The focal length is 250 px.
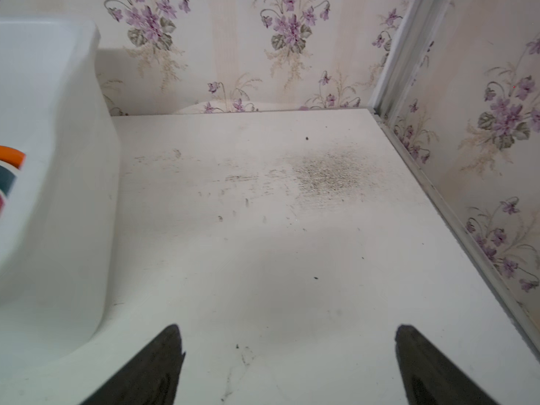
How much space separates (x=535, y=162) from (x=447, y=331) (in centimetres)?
21.6

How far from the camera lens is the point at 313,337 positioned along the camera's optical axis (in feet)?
0.773

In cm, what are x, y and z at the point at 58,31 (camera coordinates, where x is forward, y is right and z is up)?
(26.9, -22.1, 16.7)

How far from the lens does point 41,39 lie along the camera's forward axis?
0.274 metres

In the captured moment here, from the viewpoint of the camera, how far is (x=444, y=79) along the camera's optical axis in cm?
37.7

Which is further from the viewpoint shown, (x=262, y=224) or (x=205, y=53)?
(x=205, y=53)

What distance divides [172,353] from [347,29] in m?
0.505

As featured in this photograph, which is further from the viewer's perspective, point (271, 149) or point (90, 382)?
point (271, 149)

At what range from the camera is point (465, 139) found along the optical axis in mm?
354

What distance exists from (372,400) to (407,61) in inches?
19.35

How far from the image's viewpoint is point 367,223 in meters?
0.317

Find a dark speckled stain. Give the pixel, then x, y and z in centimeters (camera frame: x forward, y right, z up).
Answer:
(330,174), at (36.7, 9.3, 4.0)

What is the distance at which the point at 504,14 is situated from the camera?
0.286m

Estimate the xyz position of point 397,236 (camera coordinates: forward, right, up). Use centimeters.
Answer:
(30.8, 16.5, -4.1)

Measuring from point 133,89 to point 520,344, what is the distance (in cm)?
60.9

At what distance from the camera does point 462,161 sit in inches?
14.26

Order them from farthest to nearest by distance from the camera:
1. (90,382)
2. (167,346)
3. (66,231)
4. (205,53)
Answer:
(205,53)
(90,382)
(66,231)
(167,346)

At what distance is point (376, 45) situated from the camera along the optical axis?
44.8 cm
